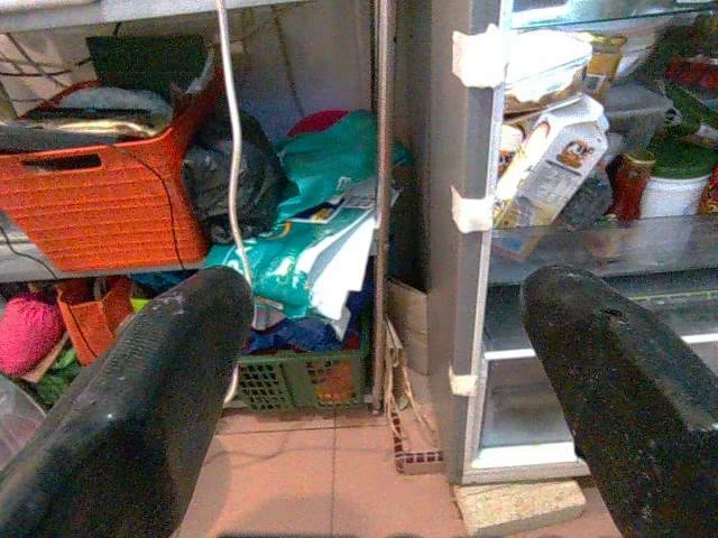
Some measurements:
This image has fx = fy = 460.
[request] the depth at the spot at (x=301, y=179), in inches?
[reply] 27.3in.
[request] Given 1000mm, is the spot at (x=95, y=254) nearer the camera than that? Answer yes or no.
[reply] Yes.
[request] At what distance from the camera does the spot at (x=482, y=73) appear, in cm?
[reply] 36.8cm.
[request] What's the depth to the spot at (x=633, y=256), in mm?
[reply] 651mm.
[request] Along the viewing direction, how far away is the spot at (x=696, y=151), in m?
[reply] 0.600m.
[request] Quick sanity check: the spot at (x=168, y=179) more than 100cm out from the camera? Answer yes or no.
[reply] No.
